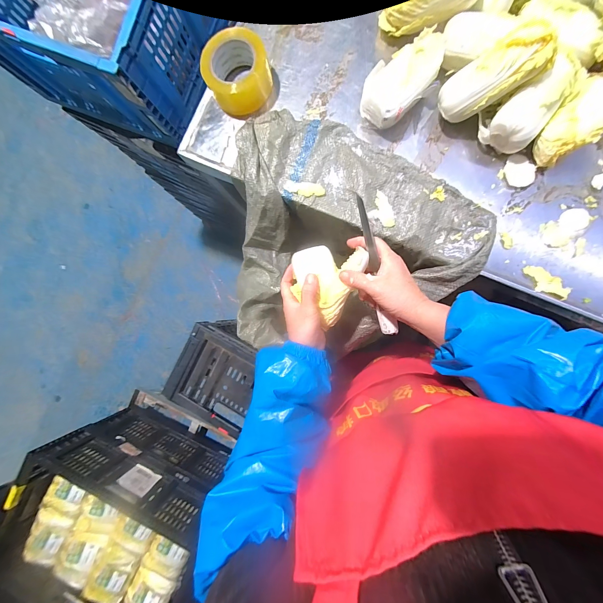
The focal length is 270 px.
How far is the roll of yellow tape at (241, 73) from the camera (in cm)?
48.5
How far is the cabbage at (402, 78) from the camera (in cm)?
45.1
